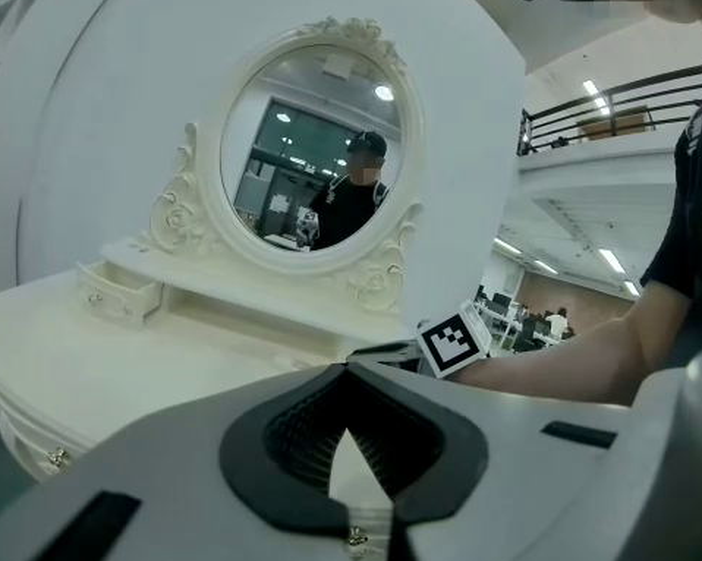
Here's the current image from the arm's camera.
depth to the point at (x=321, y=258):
525 millimeters
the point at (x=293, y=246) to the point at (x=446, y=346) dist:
422 millimeters
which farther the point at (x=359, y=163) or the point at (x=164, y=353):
the point at (x=359, y=163)
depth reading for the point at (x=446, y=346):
247 millimeters
